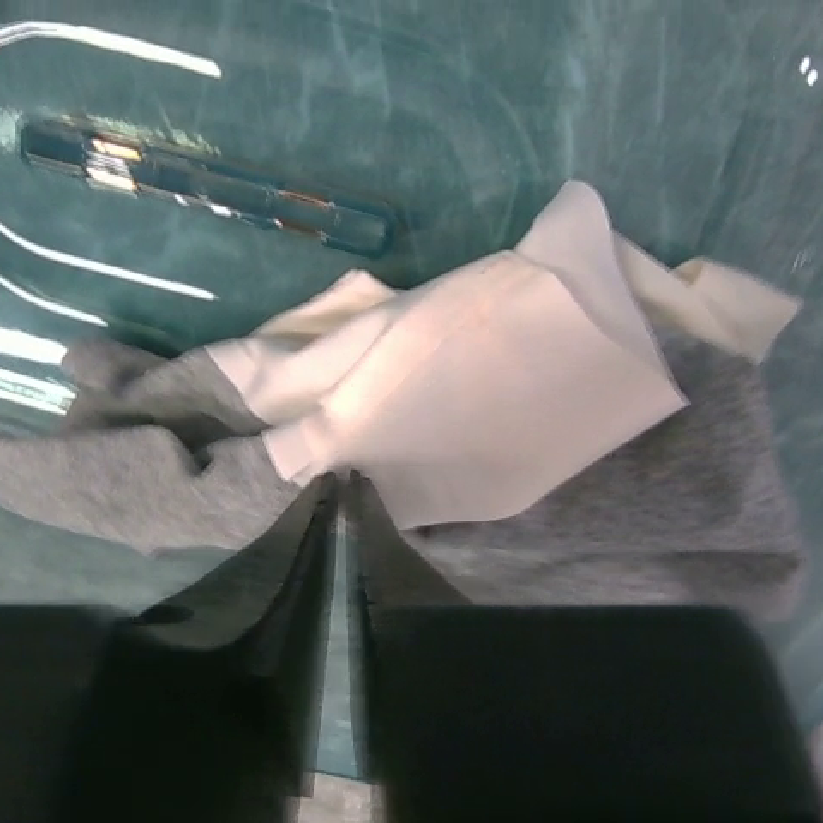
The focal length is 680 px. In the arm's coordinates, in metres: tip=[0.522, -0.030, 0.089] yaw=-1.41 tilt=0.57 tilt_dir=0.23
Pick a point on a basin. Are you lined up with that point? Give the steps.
Basin: at (731, 124)
Going straight down, the gripper lands at: (360, 397)
Offset right in the picture ≈ 0.104 m
Offset up in the picture ≈ 0.080 m
Picture right, in the arm's axes = (cos(yaw), sin(yaw)) = (cos(-1.41), sin(-1.41)) = (0.160, -0.987)
Picture up, in the arm's axes = (-sin(yaw), cos(yaw)) = (0.987, 0.160)
Move = offset right × picture right + offset up × picture up = 0.104 × (0.160, -0.987) + 0.080 × (0.987, 0.160) = (0.096, -0.090) m
Target = tip + move = (0.522, -0.030) + (0.096, -0.090) = (0.618, -0.120) m
Length of the move = √(0.096² + (-0.090)²) = 0.132 m
Lined up (within 0.02 m)? 0.132 ≥ 0.02, so no
